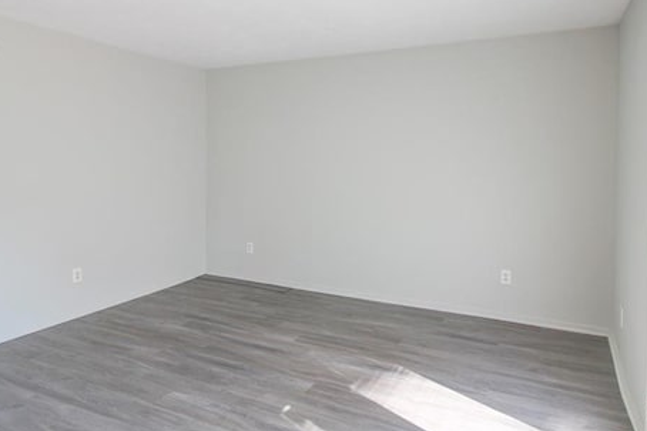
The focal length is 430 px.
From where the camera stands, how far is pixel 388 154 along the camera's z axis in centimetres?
421

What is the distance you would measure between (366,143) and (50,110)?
2775 millimetres

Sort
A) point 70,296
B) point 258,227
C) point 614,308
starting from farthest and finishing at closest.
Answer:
1. point 258,227
2. point 70,296
3. point 614,308

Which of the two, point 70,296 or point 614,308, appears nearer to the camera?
point 614,308

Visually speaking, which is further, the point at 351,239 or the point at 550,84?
the point at 351,239

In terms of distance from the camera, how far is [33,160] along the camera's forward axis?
3.69m

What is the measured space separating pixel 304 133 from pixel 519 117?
2192 millimetres

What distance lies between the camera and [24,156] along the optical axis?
362 centimetres

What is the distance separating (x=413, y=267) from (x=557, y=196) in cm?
146

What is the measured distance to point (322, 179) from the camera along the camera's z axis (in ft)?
15.1

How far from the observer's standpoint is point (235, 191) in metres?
5.20

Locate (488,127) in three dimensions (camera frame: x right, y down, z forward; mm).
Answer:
(1475, -786, 3702)

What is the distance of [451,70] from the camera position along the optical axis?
3795 mm

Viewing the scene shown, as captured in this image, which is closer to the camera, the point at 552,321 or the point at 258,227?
the point at 552,321

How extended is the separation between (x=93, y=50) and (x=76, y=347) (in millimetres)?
2538

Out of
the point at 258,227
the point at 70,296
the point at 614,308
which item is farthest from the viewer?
the point at 258,227

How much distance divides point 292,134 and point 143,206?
1.72m

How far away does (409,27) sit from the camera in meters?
3.31

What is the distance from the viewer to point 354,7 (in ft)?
9.46

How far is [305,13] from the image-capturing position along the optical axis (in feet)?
9.96

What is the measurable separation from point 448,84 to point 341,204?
1.61m

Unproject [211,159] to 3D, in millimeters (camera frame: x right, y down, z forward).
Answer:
(-1336, -698, 5322)

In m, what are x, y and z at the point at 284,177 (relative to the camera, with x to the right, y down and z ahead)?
(-0.42, -0.43, 4.85)
